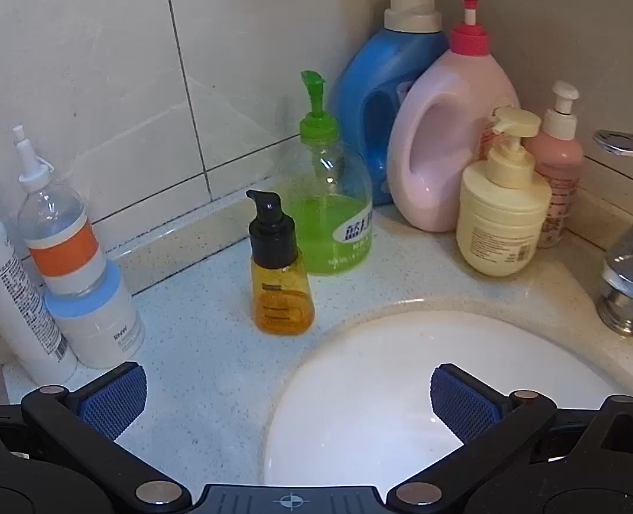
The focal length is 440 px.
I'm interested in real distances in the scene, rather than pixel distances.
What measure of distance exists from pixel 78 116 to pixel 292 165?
6.86 inches

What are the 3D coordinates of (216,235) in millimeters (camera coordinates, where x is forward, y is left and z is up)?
(407, 94, 20)

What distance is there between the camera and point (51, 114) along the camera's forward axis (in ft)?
0.89

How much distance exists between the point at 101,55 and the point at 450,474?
33.2 cm

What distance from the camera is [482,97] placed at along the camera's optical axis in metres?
0.33

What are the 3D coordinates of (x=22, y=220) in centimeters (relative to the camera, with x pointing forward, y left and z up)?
(24.6, 19.4, 2.5)

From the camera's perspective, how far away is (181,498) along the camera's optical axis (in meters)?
0.06

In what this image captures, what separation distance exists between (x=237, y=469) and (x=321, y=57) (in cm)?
36.5

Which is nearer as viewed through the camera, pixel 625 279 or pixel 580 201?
pixel 625 279

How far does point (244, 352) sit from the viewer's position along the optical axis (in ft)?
1.07

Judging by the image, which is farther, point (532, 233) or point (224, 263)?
point (224, 263)

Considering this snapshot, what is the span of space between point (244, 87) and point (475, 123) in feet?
0.66

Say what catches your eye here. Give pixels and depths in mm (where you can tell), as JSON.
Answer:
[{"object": "orange band", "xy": [66, 253]}, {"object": "pink jug", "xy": [445, 143], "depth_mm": 356}, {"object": "cream pump bottle", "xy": [502, 214], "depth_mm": 316}, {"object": "small amber pump bottle", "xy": [283, 285], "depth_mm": 307}, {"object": "blue-banded white jar", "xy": [94, 315], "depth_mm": 281}, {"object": "white sink basin", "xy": [386, 380], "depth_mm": 343}]

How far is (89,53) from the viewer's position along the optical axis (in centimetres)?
26.7

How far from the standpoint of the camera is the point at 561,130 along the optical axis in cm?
33.1

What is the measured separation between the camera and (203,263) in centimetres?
40.6

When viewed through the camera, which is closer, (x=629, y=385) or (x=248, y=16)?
(x=629, y=385)

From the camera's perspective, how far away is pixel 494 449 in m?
0.07
